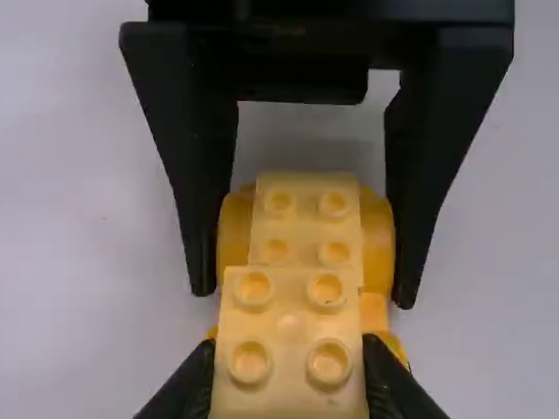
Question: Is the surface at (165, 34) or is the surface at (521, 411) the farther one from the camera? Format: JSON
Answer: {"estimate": "surface at (521, 411)"}

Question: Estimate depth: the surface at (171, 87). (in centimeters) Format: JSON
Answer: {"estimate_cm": 10.3}

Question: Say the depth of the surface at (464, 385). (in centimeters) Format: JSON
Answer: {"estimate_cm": 12.7}

